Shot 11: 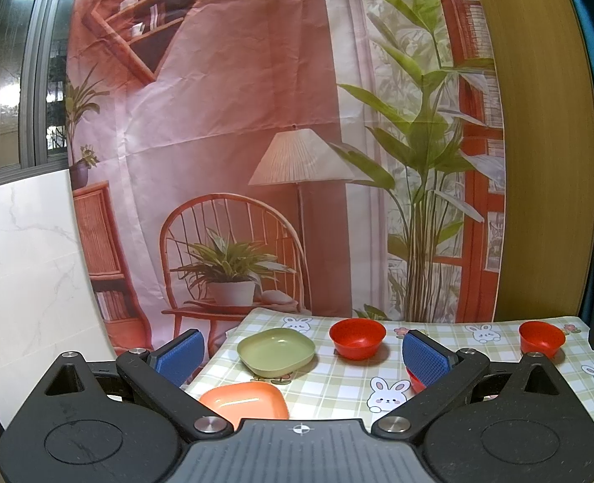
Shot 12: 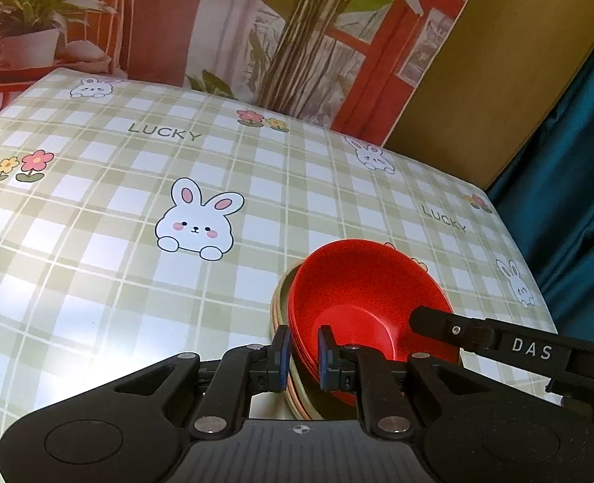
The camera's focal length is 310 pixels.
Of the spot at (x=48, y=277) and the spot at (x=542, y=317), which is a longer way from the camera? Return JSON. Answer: {"value": "spot at (x=542, y=317)"}
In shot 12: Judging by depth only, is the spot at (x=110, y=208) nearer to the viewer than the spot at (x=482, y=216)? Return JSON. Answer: {"value": true}
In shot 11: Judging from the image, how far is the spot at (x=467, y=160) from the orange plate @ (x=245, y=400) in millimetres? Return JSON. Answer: {"value_mm": 626}
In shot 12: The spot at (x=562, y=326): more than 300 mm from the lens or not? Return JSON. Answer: {"value": true}
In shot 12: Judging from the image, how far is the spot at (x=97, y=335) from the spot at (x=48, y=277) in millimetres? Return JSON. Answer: {"value_mm": 60}
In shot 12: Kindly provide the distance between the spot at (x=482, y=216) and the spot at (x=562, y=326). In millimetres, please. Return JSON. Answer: {"value_mm": 285}
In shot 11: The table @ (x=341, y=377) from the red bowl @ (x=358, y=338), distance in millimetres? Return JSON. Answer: {"value_mm": 111}
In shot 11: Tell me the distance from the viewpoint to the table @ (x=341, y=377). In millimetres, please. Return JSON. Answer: {"value_mm": 535}
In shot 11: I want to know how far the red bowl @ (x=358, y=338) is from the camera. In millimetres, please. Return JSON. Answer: {"value_mm": 624}
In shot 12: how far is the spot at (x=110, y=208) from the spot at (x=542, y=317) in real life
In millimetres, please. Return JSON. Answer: {"value_mm": 573}
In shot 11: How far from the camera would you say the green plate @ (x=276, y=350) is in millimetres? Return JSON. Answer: {"value_mm": 621}
